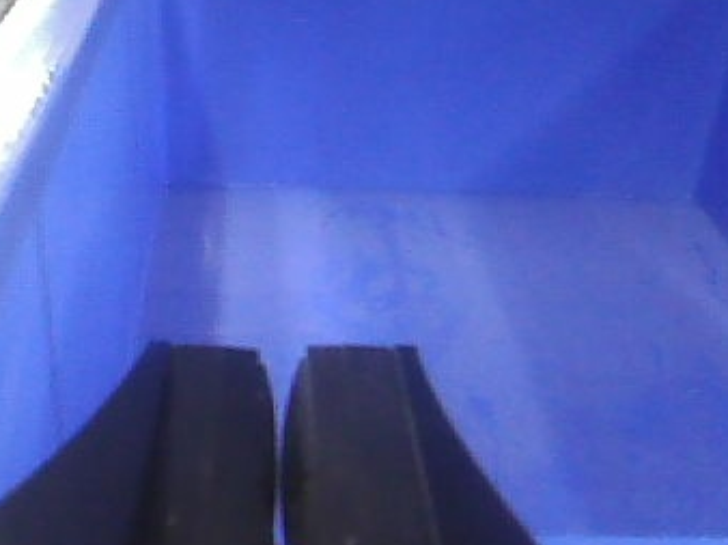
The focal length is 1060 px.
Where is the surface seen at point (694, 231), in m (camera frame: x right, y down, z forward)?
(0.172, -0.023, 0.584)

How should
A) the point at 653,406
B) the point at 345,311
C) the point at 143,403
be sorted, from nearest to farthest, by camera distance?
the point at 143,403
the point at 653,406
the point at 345,311

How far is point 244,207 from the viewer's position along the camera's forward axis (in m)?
0.584

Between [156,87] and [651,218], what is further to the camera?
[651,218]

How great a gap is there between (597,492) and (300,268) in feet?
0.619

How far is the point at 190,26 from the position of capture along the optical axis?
1.816 ft

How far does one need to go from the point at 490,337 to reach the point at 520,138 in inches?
5.96

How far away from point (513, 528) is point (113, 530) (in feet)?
0.105

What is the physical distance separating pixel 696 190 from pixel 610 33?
10.1 centimetres

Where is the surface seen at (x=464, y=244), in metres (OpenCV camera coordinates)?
(0.052, -0.015, 0.565)

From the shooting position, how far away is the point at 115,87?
1.226ft

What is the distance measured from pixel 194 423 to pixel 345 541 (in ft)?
0.070

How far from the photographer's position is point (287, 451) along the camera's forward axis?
102 millimetres

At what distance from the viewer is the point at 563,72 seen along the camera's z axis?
582 millimetres

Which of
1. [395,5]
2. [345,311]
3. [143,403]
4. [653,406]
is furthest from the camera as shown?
[395,5]

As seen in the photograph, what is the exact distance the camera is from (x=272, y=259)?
538 mm

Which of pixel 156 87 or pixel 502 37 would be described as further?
pixel 502 37

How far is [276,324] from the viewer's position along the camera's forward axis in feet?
1.597

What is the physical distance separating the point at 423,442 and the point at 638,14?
1.683 ft

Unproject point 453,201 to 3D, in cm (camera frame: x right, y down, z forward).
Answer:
(5.0, -4.0, 60.8)

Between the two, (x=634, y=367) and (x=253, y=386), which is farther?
(x=634, y=367)

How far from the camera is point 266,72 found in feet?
1.865

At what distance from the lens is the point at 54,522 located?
0.266 feet
